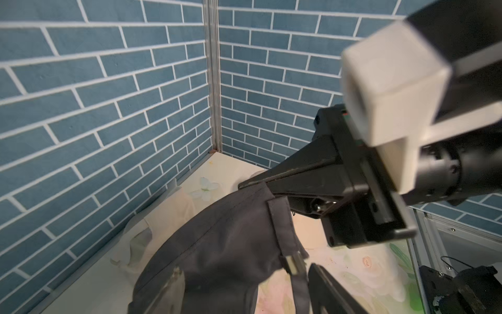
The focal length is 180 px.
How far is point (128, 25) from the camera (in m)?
0.37
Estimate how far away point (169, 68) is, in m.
0.49
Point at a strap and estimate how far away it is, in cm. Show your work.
Position in the image: (291, 259)
Edges: (281, 259), (300, 253)
Span in the image = √((300 − 281)² + (259 − 253)²) = 20 px
Actual span ≈ 1.3 cm
Distance from the camera = focal length × actual span ÷ span in the image = 180 × 1.3 ÷ 20 = 11.7 cm
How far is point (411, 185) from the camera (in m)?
0.10
